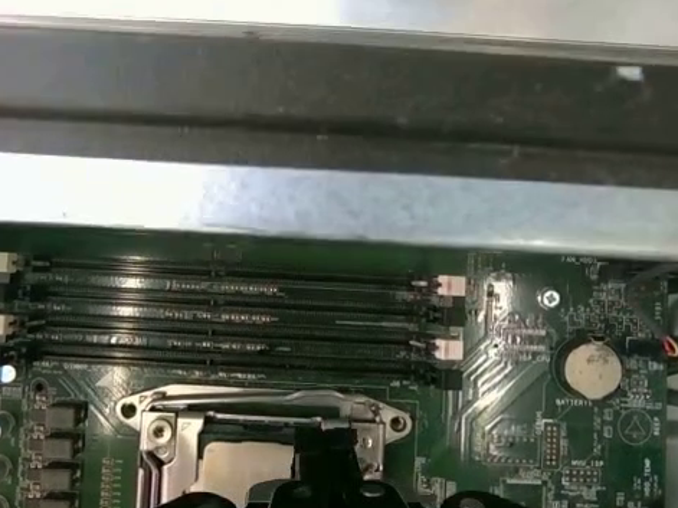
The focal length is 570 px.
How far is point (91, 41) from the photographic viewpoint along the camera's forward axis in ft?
0.17

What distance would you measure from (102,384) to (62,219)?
161 millimetres

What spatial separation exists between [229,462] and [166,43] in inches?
6.53

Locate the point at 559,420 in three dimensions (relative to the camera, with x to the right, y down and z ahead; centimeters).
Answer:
(7.7, 5.9, 21.0)

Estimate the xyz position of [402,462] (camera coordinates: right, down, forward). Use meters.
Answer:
(0.022, 0.073, 0.204)

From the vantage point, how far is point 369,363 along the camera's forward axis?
201 millimetres

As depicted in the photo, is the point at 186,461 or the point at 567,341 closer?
the point at 186,461

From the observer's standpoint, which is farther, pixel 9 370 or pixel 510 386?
pixel 510 386

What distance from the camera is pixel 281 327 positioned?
0.20 meters

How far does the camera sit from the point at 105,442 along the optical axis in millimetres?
193

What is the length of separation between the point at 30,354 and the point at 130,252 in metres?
0.05

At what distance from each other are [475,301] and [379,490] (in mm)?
105

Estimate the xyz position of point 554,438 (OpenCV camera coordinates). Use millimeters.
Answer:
(76, 65, 209)

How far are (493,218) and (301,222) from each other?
18 millimetres

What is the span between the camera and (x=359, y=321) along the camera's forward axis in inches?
7.93

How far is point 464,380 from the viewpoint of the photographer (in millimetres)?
206

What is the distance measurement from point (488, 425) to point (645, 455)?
57 mm

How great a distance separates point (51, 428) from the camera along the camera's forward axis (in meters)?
0.19

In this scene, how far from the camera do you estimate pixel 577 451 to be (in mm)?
210

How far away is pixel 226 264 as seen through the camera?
197 mm
